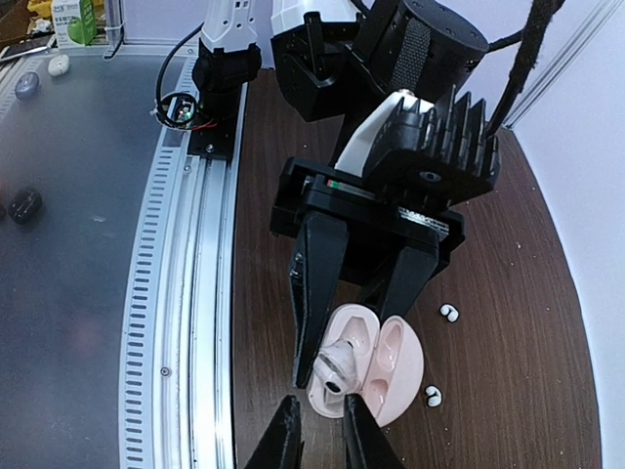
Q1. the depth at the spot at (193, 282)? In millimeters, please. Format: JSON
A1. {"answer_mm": 375}

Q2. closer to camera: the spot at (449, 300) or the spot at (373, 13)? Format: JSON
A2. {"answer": "spot at (373, 13)"}

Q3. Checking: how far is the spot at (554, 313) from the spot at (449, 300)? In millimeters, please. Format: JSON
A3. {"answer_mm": 274}

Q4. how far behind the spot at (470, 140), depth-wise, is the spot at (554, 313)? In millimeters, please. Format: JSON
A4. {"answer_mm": 437}

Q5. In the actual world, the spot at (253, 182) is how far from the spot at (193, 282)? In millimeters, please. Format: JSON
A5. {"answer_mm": 169}

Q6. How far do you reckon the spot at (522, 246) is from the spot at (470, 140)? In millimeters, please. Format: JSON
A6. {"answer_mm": 614}

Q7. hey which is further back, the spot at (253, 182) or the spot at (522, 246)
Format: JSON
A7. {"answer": "spot at (522, 246)"}

